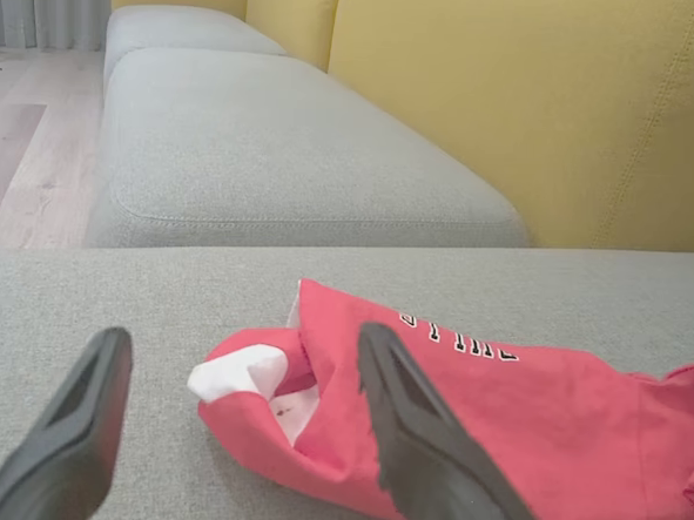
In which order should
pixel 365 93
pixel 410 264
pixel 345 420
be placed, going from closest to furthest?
pixel 345 420 < pixel 410 264 < pixel 365 93

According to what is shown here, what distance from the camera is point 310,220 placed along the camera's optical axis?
682 millimetres

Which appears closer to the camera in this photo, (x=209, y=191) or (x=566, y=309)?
(x=566, y=309)

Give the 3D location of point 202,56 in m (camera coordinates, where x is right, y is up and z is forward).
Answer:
(-0.353, 0.498, 1.387)

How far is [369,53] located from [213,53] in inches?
15.80

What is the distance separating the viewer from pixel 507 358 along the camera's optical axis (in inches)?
11.03

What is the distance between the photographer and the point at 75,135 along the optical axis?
1885 mm

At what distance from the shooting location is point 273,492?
263 millimetres

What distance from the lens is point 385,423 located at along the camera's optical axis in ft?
0.290

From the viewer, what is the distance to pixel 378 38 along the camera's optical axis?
53.46 inches

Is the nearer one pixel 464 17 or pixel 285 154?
pixel 285 154

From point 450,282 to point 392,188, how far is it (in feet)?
0.974

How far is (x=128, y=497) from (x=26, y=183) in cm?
147.5

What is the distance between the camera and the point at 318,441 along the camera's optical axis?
0.712ft

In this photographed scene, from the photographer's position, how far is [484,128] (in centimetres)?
97.6

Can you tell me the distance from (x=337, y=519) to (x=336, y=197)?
0.496 metres

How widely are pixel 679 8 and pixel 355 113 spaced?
49.6cm

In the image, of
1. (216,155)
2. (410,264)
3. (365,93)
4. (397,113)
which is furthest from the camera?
(365,93)

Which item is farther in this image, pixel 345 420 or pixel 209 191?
pixel 209 191

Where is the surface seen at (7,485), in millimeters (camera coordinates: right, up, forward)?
(-42, -28, 64)

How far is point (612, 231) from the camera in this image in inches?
30.84

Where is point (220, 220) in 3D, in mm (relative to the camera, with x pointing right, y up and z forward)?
(-145, 46, 644)

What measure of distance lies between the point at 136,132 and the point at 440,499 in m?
0.851
